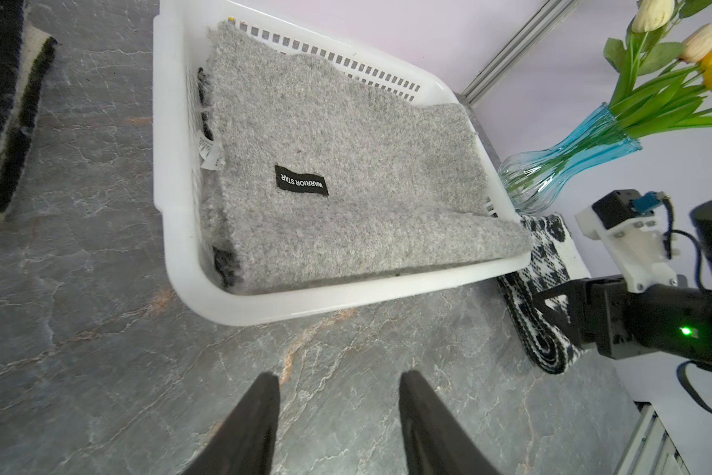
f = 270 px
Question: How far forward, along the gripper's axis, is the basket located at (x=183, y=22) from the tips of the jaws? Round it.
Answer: Around 0.18 m to go.

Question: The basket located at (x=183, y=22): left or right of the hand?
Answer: Should be left.

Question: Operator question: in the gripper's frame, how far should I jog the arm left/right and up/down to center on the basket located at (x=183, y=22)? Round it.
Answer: You'd move 0.11 m to the left and 0.13 m up.

